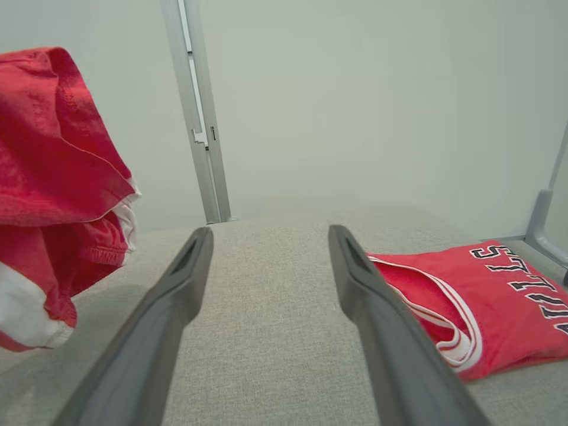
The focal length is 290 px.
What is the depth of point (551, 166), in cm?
83.4
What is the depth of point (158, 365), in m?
0.06
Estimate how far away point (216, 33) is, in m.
0.67
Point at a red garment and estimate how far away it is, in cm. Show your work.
Pixel: (32, 194)
Edge pixels: (21, 51), (40, 346)
Size in the image = √((40 - 21)² + (346 - 51)²) = 296 px
Real size ≈ 21.8 cm
Depth = focal length · real size / size in the image = 290 · 21.8 / 296 = 21.4 cm
